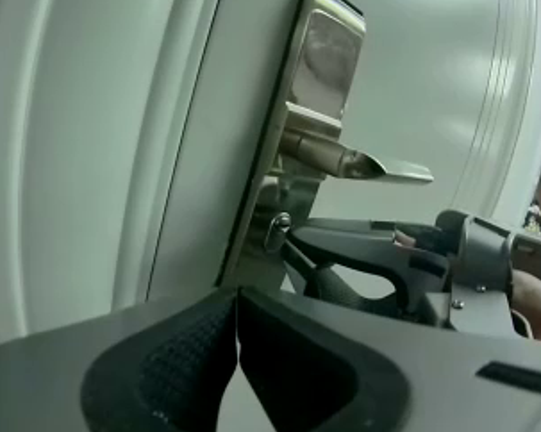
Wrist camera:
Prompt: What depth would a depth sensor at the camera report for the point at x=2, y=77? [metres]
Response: Approx. 0.07 m.

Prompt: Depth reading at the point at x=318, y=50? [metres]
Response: Approx. 0.17 m.

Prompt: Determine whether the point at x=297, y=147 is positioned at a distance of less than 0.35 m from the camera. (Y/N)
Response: Y.

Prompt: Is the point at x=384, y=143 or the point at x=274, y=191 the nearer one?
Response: The point at x=274, y=191.

